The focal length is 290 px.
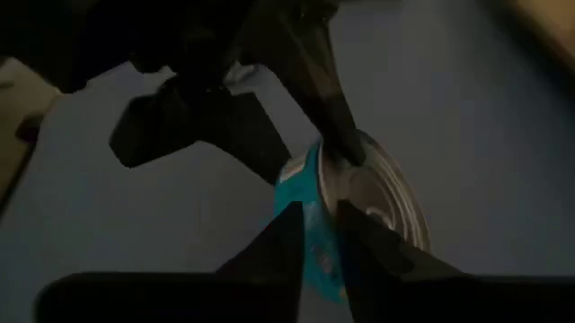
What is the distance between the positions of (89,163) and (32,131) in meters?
0.109

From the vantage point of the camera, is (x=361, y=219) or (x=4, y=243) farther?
(x=4, y=243)

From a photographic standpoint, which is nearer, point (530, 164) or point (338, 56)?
point (530, 164)

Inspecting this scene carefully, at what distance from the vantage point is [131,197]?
260 millimetres

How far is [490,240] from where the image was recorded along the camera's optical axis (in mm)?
197

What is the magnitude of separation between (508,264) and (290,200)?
166mm

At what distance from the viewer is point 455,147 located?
23.9cm

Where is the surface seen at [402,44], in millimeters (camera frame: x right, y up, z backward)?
(122, 131, -317)

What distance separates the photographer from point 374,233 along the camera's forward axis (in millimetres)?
76

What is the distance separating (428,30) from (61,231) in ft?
1.368

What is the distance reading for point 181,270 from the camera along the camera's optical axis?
21.8 centimetres

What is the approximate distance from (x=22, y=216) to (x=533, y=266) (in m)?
0.412

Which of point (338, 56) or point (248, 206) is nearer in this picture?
point (248, 206)

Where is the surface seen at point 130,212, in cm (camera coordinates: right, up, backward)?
(-13.9, -4.2, -25.3)

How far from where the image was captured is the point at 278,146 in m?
0.151

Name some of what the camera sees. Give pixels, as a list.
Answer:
- silver lid (377, 202)

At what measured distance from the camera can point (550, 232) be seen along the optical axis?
194 millimetres

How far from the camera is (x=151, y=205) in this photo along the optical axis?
0.253 m
